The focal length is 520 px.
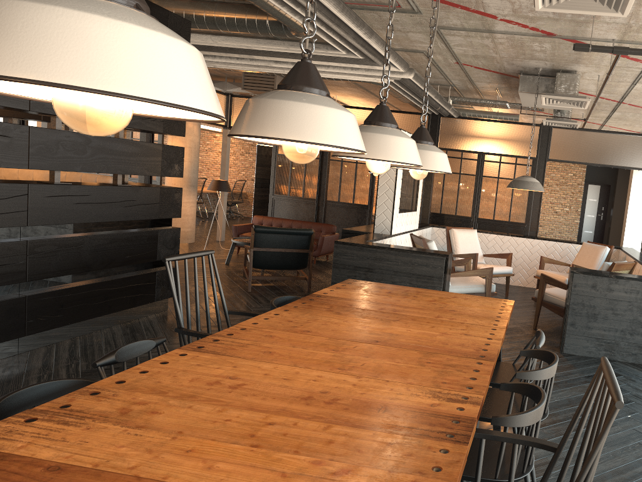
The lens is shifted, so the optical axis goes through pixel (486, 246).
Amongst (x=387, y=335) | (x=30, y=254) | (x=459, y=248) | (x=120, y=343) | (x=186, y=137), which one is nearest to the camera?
(x=387, y=335)

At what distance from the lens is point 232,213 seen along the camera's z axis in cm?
1396

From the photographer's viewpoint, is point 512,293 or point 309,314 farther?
point 512,293

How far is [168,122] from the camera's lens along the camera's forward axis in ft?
15.5

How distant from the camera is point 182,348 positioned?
1936 millimetres

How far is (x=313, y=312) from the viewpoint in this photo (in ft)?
8.59

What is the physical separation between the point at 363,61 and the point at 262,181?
35.4 feet

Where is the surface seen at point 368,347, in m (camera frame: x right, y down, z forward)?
(-0.49, 0.42, 2.18)

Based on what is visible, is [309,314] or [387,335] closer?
[387,335]

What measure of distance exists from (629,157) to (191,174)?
7.59 meters

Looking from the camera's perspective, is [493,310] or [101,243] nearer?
[493,310]

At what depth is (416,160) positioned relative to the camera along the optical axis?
6.71ft

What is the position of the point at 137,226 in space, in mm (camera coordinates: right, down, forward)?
(-3068, -170, 4586)

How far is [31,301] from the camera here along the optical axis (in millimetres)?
3644

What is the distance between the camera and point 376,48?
490 centimetres

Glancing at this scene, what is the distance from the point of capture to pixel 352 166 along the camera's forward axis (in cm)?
1058

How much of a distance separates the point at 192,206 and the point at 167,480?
30.5 feet

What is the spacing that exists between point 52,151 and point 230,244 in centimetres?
620

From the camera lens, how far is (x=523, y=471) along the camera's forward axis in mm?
1937

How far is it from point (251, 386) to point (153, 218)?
3.83m

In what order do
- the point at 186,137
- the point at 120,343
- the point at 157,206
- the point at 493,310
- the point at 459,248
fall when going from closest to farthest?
the point at 493,310 < the point at 120,343 < the point at 157,206 < the point at 459,248 < the point at 186,137

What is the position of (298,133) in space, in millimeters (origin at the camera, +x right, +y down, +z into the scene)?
(-463, -277, 1279)

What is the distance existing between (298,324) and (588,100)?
16.4ft
